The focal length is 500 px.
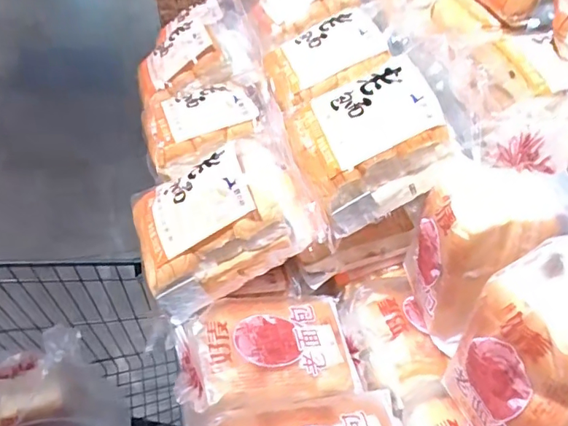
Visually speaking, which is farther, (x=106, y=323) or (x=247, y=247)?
(x=106, y=323)

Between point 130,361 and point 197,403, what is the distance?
2.111 feet

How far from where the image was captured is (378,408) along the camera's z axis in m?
0.527

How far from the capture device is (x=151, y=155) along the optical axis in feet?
2.348

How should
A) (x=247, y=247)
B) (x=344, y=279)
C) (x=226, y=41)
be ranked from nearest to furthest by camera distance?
(x=247, y=247)
(x=344, y=279)
(x=226, y=41)

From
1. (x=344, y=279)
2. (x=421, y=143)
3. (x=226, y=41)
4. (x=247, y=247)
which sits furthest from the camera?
(x=226, y=41)

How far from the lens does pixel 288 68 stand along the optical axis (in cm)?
69.8

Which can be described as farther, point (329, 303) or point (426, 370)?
point (329, 303)

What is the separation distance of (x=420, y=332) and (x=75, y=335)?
60.5cm

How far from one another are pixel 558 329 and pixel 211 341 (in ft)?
1.089

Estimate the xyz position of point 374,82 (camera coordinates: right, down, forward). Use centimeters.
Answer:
(10.2, -14.7, 56.9)

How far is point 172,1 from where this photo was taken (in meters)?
1.346

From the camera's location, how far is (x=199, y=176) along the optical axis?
1.891ft

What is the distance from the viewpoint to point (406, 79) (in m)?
0.558

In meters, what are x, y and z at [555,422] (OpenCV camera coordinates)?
(0.217, 0.168, 0.403)

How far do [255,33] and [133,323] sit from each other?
60.9cm

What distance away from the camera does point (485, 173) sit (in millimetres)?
554

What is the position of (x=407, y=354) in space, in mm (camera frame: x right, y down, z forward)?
(136, 155, 554)

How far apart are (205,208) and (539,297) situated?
341 millimetres

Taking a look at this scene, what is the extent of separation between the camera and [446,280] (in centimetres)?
52.1

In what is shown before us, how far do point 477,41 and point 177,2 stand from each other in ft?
3.118

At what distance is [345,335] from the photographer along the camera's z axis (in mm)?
602
